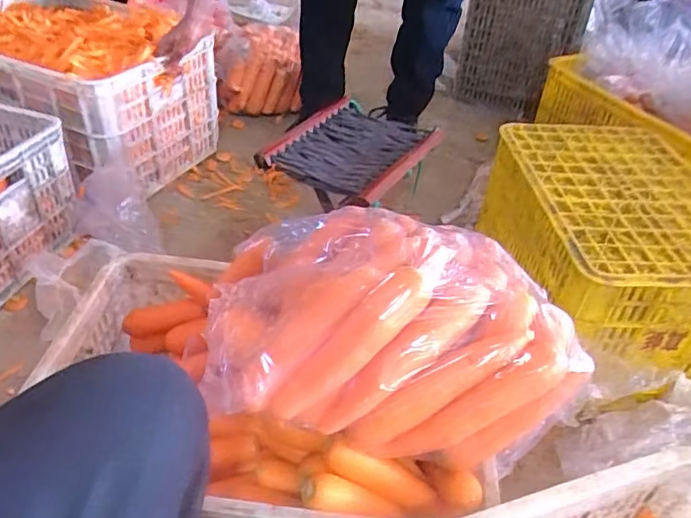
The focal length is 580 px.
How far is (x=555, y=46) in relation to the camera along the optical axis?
1847 mm

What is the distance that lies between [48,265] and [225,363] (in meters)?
0.806

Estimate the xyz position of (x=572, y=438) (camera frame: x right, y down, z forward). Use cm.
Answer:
(36.9, 29.2, 94.6)

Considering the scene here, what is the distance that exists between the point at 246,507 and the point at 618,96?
4.455 feet

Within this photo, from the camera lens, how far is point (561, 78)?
5.155 feet

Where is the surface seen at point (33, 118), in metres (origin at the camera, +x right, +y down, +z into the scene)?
(-0.630, -0.284, 1.178)

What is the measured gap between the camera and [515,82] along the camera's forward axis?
1.952 m

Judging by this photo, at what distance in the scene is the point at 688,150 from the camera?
129.9 centimetres

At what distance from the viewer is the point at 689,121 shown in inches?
54.62

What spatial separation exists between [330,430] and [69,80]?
1.017 meters

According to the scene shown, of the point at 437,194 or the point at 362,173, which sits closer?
the point at 362,173

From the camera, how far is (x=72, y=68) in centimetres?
130.7

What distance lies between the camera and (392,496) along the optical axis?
2.014 ft

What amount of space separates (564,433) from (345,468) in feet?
1.674

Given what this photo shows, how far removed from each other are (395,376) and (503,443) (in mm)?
139

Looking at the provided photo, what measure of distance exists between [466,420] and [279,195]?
1008mm

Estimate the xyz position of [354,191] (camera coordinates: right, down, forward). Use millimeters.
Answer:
(15, -117, 1012)

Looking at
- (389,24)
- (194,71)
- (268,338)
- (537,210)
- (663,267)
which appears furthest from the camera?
(389,24)

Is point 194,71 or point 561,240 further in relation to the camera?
point 194,71

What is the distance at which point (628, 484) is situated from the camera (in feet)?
1.896

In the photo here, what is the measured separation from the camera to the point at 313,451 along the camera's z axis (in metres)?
0.648

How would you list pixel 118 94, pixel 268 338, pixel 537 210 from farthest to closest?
pixel 118 94
pixel 537 210
pixel 268 338

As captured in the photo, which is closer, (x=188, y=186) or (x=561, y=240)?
(x=561, y=240)
